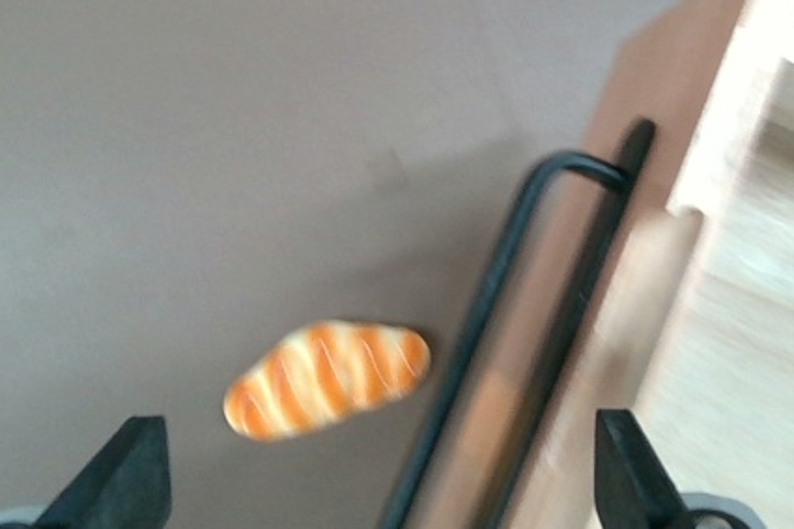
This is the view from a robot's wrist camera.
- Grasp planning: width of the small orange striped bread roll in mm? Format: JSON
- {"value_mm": 64}
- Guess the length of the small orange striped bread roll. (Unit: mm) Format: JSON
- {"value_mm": 134}
